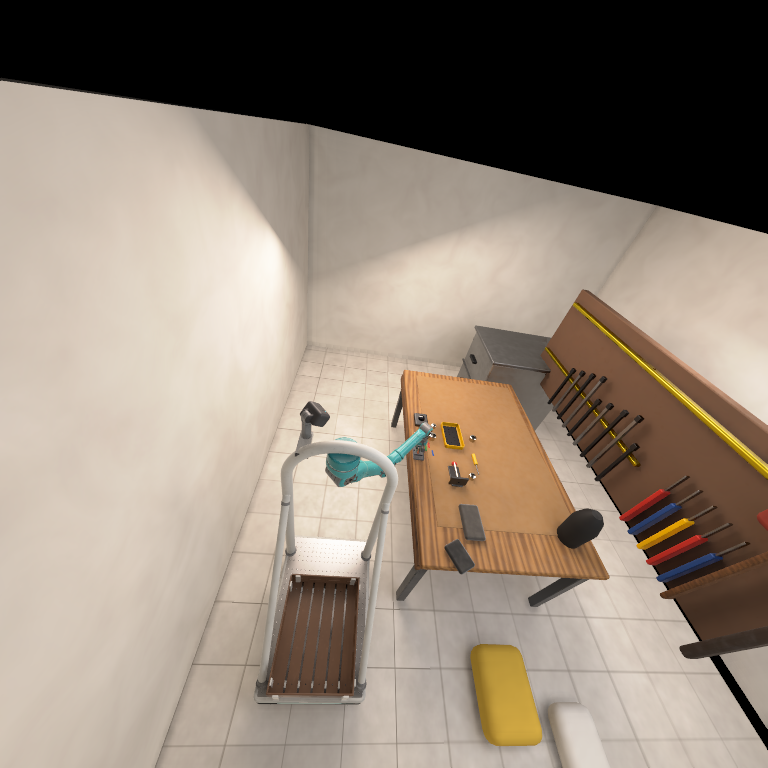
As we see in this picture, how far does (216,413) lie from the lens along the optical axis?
1.582m

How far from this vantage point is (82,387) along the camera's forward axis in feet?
2.507

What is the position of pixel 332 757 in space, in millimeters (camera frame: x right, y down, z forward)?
(-270, 1957, 1540)

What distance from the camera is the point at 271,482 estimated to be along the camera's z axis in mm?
2615

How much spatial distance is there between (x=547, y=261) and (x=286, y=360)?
327.5 centimetres

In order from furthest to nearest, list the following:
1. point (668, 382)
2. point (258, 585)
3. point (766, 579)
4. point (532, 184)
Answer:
point (532, 184) > point (258, 585) > point (668, 382) > point (766, 579)

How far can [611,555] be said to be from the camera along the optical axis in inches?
104.96

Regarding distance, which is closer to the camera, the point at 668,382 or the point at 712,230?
the point at 668,382

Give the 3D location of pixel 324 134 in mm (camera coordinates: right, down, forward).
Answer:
(-564, -2363, 2785)

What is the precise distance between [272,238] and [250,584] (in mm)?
2439

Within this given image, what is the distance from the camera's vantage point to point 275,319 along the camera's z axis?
2.477 metres

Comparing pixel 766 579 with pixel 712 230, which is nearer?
pixel 766 579

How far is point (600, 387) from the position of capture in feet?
7.853

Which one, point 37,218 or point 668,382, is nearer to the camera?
point 37,218

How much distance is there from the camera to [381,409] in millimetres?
3557

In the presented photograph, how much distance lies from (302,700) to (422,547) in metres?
0.960

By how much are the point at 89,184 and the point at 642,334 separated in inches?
115.49

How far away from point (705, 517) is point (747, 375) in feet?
4.822

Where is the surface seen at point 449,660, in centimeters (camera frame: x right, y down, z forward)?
(42.7, 180.3, 191.7)

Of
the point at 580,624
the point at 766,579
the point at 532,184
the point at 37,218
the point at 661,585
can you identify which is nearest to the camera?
the point at 37,218

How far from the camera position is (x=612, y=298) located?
3578 mm

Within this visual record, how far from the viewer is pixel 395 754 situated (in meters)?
1.585

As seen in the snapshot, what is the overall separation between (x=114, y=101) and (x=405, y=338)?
362.9 centimetres
